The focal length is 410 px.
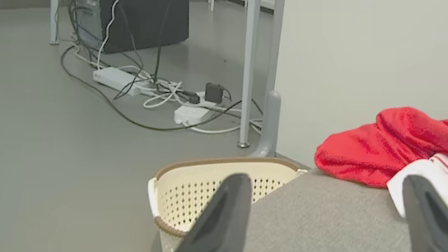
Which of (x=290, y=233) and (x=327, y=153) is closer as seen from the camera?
(x=290, y=233)

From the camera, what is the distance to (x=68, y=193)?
3.887 feet

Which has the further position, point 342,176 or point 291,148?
point 291,148

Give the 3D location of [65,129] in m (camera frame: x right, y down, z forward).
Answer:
(-0.501, 0.017, 1.505)

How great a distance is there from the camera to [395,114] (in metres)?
0.474

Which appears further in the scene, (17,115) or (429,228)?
(17,115)

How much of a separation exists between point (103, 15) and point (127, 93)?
37.4cm

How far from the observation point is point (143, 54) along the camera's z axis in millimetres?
2055

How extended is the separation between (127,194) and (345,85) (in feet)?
2.132

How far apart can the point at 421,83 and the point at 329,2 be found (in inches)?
10.56

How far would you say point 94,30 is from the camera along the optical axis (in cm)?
193.8

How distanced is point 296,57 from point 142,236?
55.7 centimetres

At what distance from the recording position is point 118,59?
2.012 metres

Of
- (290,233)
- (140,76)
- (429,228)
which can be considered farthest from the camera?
(140,76)

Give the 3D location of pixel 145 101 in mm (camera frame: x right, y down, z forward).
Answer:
(-283, -88, 1675)

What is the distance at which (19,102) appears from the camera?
1.692 metres

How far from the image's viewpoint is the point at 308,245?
32.5cm

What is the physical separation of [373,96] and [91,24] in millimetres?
1442

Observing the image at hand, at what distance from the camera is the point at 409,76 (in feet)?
2.502

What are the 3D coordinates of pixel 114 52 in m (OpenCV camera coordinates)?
(-0.456, -0.318, 1.982)

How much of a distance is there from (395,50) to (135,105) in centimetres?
110.2

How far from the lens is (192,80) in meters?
1.764

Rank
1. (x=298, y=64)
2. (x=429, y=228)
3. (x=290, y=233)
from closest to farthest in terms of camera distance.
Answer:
(x=429, y=228), (x=290, y=233), (x=298, y=64)
